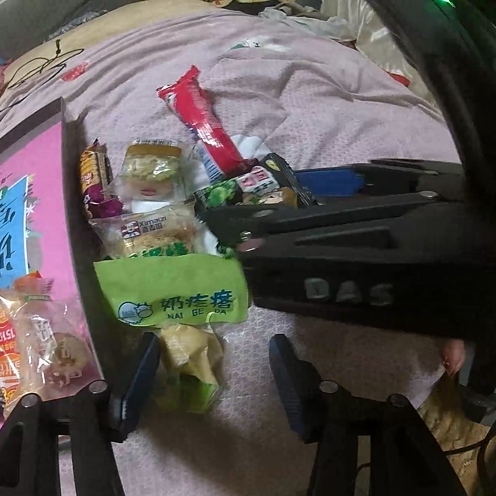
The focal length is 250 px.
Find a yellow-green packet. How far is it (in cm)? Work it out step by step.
Location: (192, 288)
Edges: (169, 256), (173, 322)
Apparent size = sqrt((173 - 169)^2 + (322 - 256)^2) = 66 px
Actual size: about 3.2 cm
Depth = focal length * actual size / apparent size = 250 * 3.2 / 66 = 12.1 cm
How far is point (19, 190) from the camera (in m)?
0.170
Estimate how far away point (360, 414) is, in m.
0.061
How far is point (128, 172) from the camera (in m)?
0.133
